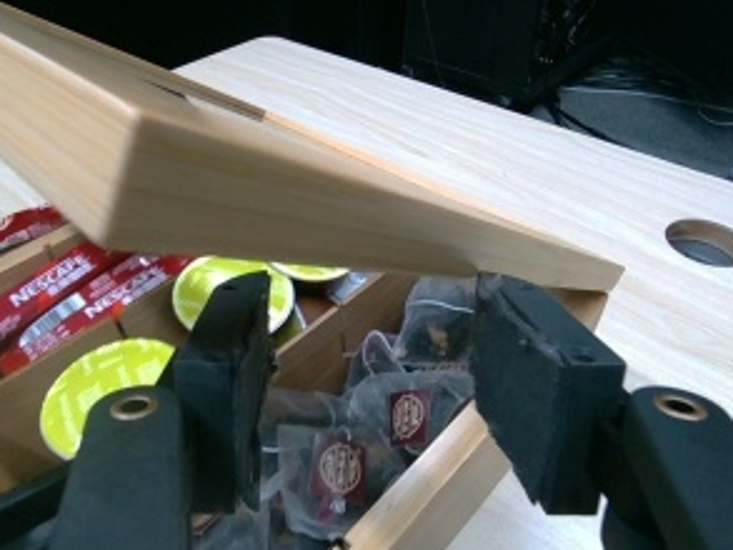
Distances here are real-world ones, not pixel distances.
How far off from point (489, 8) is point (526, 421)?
5.710 feet

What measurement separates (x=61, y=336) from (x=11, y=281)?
0.055 m

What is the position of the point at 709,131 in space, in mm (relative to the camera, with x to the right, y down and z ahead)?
(1037, -438, 1729)

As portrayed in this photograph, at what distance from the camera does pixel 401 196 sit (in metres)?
0.079

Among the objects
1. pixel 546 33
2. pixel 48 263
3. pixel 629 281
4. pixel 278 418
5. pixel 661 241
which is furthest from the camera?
pixel 546 33

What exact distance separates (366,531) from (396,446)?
4.2 centimetres

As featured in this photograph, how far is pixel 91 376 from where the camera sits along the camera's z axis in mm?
193

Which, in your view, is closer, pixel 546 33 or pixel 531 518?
pixel 531 518

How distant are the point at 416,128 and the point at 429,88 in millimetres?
89

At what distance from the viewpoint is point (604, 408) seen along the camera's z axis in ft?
0.239

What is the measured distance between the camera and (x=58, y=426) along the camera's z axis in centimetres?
17.9

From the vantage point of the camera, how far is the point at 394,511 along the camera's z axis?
0.166m

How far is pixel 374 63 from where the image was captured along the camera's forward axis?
1722 mm

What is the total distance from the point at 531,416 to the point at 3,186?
1.638ft

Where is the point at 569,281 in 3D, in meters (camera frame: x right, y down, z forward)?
(0.071, 0.002, 0.198)

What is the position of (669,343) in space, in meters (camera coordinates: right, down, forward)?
(0.166, 0.038, 0.311)

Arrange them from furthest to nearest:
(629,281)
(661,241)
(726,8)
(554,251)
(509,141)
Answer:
1. (726,8)
2. (509,141)
3. (661,241)
4. (629,281)
5. (554,251)

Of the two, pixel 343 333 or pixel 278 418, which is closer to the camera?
pixel 278 418

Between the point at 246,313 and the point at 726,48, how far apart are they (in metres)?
1.856

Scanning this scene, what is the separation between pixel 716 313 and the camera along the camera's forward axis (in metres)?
0.328

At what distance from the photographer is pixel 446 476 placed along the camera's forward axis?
0.573 feet

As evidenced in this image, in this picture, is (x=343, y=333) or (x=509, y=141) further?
(x=509, y=141)

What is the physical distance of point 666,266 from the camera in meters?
0.358
